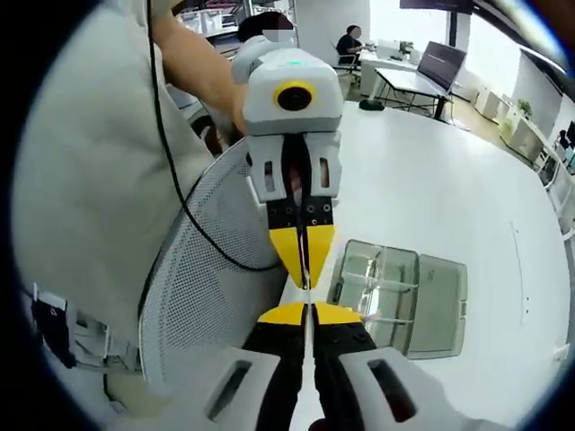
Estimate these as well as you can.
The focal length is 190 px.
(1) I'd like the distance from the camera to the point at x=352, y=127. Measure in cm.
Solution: 53.4 centimeters
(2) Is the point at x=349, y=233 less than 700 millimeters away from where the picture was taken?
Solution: Yes
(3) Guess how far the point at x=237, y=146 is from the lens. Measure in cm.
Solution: 27.6 centimeters
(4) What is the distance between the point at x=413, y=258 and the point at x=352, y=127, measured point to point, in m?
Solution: 0.446 meters
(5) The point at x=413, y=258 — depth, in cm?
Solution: 25.9 centimeters
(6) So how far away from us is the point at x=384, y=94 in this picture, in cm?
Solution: 205.1 centimeters
